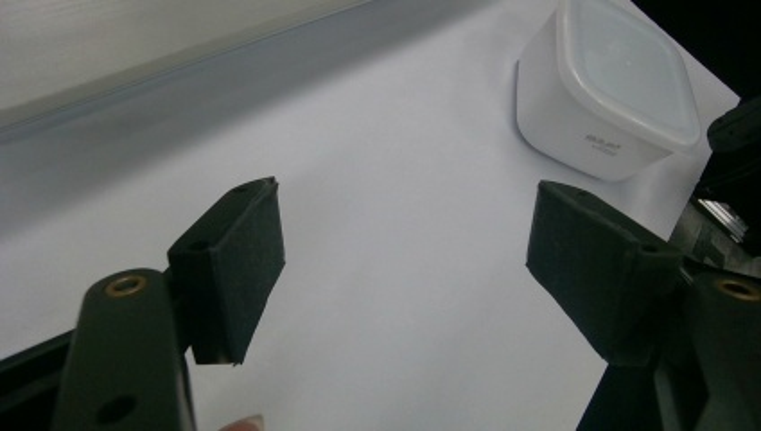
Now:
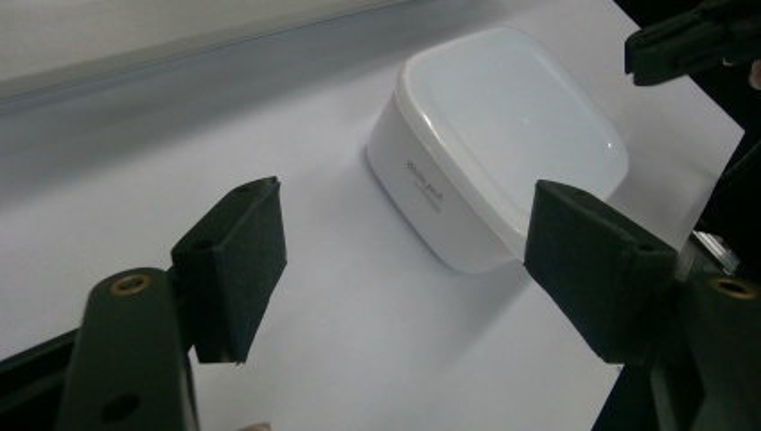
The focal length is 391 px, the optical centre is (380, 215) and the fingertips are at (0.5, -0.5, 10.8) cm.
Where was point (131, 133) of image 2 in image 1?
[142, 144]
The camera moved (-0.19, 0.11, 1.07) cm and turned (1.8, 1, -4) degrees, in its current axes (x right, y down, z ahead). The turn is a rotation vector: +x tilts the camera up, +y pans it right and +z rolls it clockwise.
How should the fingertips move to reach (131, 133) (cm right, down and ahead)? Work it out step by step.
Same point in image 1: (142, 144)
Lens distortion: small
Corrected for the turn = (142, 144) rotated by (-1.8, -1, 4) degrees = (139, 139)
Disparity in x = 139 - 131 = 8 px, too small to triangulate
Estimated depth: about 18.2 cm
Right of the camera = (x - centre x) * depth / focal length = (131 - 380) * 18.2 / 391 = -11.6 cm
Down from the camera = (y - centre y) * depth / focal length = (133 - 215) * 18.2 / 391 = -3.8 cm
Offset = (right, down, depth) - fingertips = (-11.6, -3.8, 18.2) - (0.5, -0.5, 10.8) = (-12.1, -3.3, 7.4) cm
Between the fingers? no
